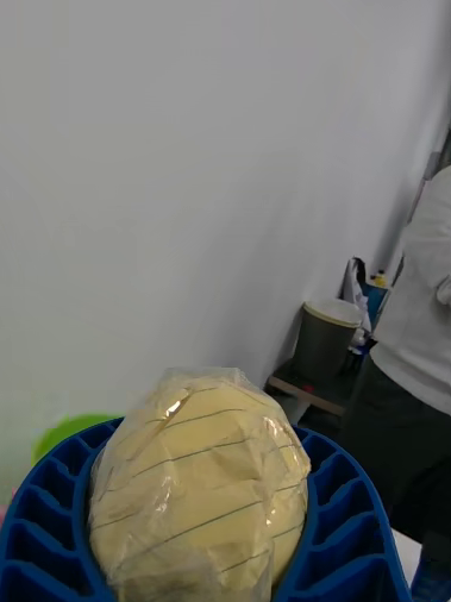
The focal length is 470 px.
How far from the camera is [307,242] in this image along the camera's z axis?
145.1cm

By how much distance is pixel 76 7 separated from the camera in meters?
0.40

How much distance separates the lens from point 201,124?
2.177ft

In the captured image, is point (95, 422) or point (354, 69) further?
point (354, 69)

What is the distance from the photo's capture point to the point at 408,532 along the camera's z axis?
119.2cm

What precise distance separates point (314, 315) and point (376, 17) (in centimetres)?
92.2

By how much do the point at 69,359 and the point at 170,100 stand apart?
351 millimetres

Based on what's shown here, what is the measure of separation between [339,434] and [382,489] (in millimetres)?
157

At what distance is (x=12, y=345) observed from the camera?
18.92 inches

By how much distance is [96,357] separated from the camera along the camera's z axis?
62.9 cm

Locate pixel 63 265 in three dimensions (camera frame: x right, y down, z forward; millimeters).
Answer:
(-179, -39, 508)

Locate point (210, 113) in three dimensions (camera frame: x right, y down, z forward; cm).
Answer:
(-2.3, -27.5, 67.3)

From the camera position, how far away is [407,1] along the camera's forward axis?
1.53m

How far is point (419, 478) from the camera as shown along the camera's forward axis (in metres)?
1.14

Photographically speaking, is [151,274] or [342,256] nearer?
[151,274]

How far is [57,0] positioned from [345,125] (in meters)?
1.14

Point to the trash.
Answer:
(204, 503)

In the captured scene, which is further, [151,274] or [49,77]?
[151,274]
